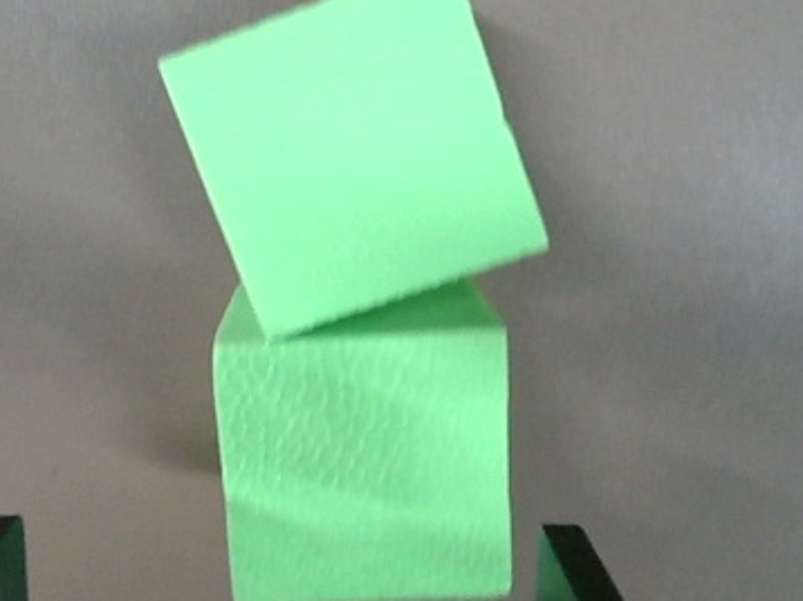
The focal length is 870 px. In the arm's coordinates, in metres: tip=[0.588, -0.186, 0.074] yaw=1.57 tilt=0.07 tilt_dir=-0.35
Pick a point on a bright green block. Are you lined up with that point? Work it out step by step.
Bright green block: pixel (346, 133)
Spot straight below the gripper: (288, 530)
Offset right in the picture ≈ 0.013 m
Offset up in the picture ≈ 0.081 m
Picture right, in the arm's axes = (cos(yaw), sin(yaw)) = (cos(1.57), sin(1.57)) = (0.001, 1.000)
Picture up, in the arm's axes = (-sin(yaw), cos(yaw)) = (-1.000, 0.001)
Move = offset right × picture right + offset up × picture up = 0.013 × (0.001, 1.000) + 0.081 × (-1.000, 0.001) = (-0.081, 0.013) m
New position = tip + move = (0.588, -0.186) + (-0.081, 0.013) = (0.507, -0.173) m
Length of the move = √((-0.081)² + 0.013²) = 0.082 m
Lined up (within 0.02 m)? 0.082 ≥ 0.02, so no
